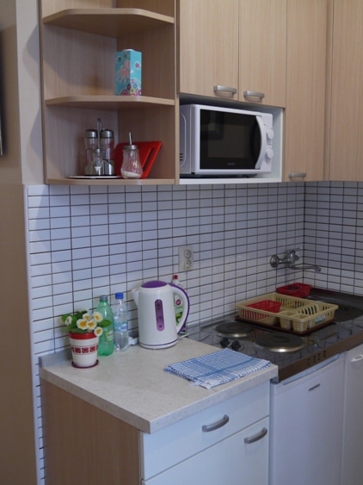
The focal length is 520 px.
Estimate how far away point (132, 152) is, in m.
1.687
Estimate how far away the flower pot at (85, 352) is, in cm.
174.4
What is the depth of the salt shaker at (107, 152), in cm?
175.6
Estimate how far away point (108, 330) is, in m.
1.882
